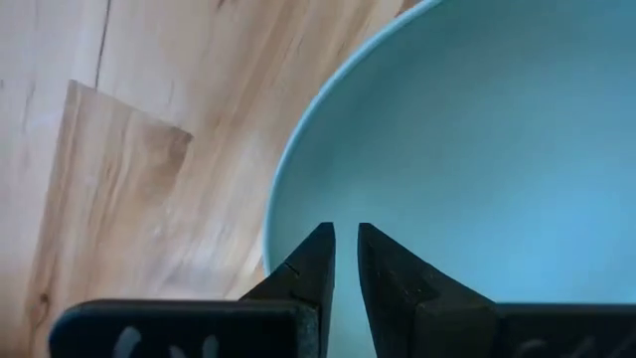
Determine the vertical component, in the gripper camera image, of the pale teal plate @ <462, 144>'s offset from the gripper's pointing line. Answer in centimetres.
2.7 up
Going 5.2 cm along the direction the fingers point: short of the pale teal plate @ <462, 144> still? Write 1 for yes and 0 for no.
0
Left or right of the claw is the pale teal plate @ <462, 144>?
right
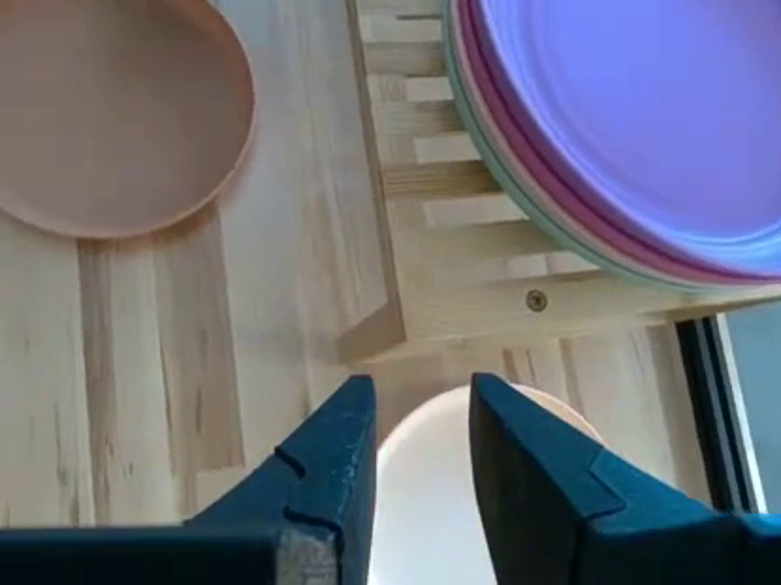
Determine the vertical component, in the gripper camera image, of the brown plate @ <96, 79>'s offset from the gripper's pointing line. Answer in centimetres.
4.9 up
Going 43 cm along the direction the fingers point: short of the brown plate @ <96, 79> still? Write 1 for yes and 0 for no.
0
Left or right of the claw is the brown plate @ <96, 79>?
left
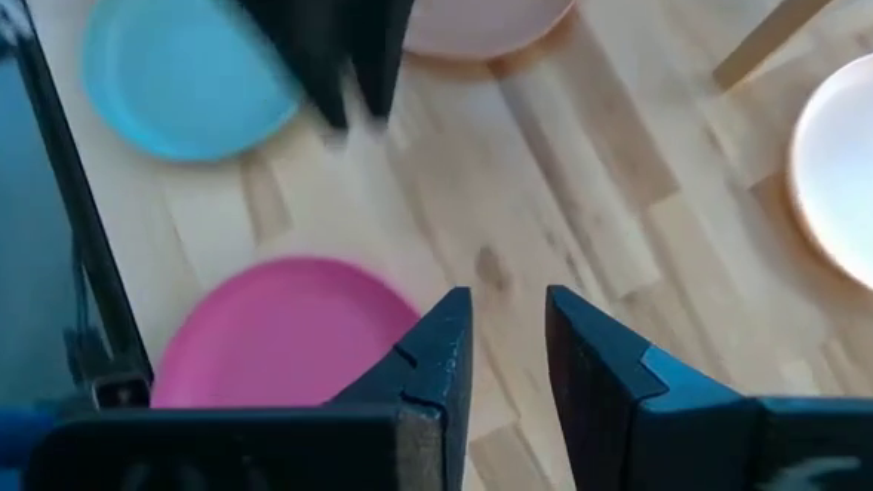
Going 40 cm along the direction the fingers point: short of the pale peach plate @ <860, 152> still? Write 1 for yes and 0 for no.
0
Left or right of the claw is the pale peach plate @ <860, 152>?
right
